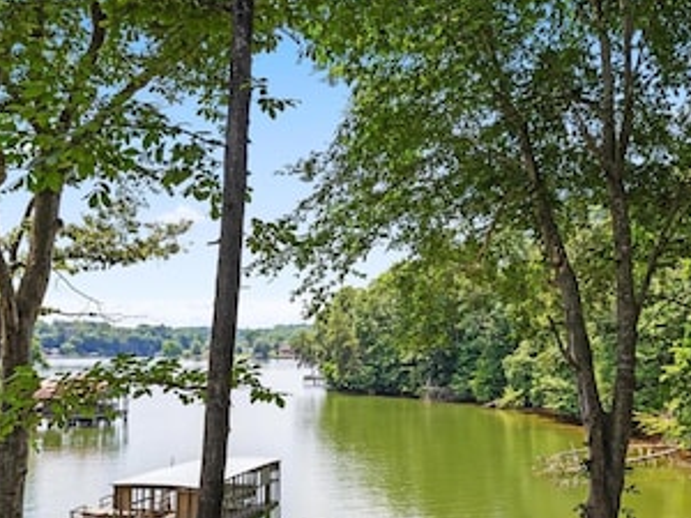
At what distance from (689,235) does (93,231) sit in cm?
930

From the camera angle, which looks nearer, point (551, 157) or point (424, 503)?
point (551, 157)

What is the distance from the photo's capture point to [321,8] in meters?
4.99

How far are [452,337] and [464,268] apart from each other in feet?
3.02

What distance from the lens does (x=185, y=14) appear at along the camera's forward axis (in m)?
3.99

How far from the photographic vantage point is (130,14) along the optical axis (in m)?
4.01

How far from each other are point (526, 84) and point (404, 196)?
61.0 inches

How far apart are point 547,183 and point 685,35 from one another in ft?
5.78

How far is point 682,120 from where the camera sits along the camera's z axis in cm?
676

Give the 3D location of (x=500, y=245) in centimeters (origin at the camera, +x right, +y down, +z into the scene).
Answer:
(174, -14, 798)

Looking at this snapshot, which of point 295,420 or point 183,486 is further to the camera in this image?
point 295,420

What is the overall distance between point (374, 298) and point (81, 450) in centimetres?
3307

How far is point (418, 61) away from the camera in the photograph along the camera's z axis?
6.62 metres

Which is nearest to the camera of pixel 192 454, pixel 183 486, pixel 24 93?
pixel 24 93

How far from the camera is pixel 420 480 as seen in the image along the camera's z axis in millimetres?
27315

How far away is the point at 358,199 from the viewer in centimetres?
741

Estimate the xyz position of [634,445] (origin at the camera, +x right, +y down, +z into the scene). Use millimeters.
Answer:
(12731, 8168, 30171)

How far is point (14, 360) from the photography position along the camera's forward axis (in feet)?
26.5

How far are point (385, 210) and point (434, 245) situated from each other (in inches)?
25.1

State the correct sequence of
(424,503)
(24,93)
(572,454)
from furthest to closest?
(424,503)
(572,454)
(24,93)

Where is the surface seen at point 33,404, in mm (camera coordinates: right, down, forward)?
(-1513, 727, 3700)

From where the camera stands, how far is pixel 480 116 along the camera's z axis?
6.97m

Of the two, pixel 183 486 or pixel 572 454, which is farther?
pixel 183 486
